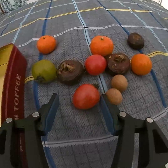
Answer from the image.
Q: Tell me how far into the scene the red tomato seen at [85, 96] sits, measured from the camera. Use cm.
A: About 10.6 centimetres.
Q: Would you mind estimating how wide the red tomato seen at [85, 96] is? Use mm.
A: About 35 millimetres.
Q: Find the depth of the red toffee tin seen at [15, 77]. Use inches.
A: About 4.9 inches.
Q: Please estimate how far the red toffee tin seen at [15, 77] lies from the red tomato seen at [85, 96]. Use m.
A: About 0.110 metres.
